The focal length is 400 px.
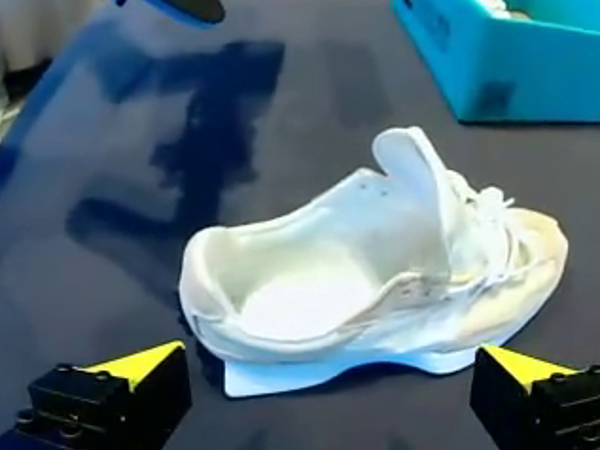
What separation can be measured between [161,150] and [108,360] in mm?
239

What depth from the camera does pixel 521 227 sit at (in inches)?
9.93

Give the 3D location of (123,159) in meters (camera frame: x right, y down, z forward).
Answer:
(-0.202, -0.072, 0.421)

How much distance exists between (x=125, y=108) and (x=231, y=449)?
1.418 feet

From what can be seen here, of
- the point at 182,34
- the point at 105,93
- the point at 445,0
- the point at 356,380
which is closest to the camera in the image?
the point at 356,380

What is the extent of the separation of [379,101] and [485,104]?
12.8 centimetres

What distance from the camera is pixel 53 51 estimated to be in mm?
1903

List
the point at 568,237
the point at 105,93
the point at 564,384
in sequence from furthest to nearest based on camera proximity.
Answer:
the point at 105,93 → the point at 568,237 → the point at 564,384

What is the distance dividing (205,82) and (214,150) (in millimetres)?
144

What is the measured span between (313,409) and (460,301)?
12.6 centimetres

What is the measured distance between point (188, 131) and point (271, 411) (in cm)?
32.1

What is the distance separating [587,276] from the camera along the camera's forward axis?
29.9 centimetres

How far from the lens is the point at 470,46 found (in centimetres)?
37.1

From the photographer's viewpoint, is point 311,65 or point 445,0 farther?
point 311,65

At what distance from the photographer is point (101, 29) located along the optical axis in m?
0.669

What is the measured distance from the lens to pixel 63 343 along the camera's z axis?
0.953ft

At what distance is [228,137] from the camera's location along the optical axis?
17.02 inches

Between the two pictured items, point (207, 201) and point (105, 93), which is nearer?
point (207, 201)

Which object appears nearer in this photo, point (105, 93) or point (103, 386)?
point (103, 386)

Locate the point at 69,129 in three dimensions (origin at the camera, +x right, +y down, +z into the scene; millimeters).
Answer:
(-317, -125, 466)

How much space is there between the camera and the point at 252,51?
21.61 inches

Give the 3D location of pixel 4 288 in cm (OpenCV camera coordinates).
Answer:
(-30.3, 6.8, 32.3)

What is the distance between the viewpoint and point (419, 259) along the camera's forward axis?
0.733 ft
